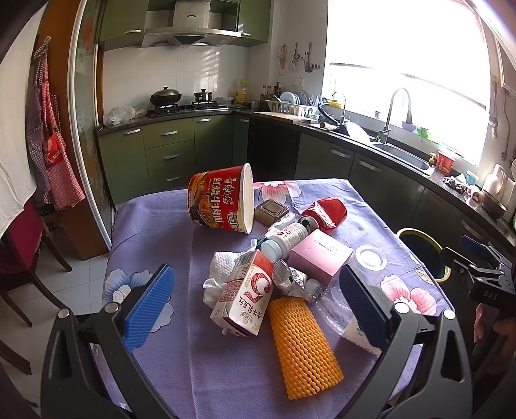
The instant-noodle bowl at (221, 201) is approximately 4.3 inches in width.
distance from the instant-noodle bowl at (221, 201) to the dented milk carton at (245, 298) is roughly 6.6 inches
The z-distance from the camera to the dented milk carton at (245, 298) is 8.8 inches.
